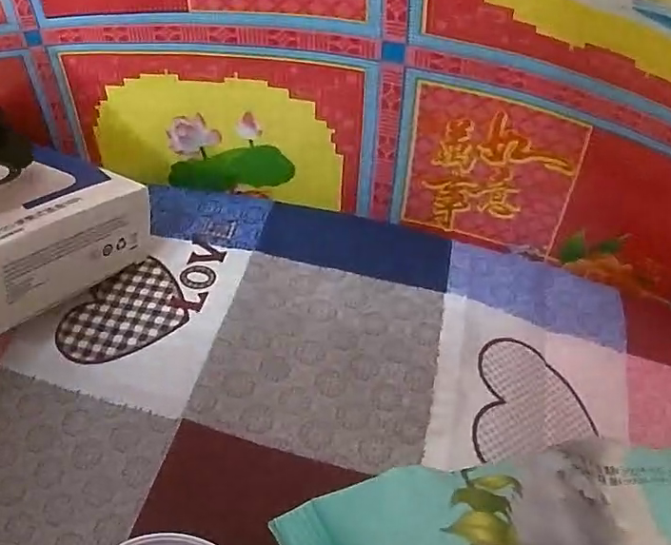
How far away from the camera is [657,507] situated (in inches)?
5.33

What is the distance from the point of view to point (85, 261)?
7.55 inches

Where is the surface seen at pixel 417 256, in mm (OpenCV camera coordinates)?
(32, -7, 229)

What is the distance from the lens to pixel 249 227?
0.23 meters

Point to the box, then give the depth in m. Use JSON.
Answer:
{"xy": [14, 232], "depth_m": 0.163}

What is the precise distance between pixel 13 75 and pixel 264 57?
0.12m

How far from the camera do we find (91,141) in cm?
25.5

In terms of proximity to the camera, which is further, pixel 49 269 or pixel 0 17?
pixel 0 17

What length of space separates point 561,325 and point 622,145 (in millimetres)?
73

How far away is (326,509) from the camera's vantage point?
0.11 m

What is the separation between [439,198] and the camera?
23.9cm

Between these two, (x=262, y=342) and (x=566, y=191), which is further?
(x=566, y=191)

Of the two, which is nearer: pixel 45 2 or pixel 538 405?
pixel 538 405

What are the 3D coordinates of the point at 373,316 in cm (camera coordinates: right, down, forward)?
(1.3, 1.5, 20.6)

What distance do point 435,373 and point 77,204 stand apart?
0.434ft

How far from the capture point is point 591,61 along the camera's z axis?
0.18 m

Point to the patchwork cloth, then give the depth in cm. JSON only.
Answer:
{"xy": [71, 451], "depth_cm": 15.8}

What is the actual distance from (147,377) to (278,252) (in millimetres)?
73

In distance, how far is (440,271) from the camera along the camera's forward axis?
22.4cm
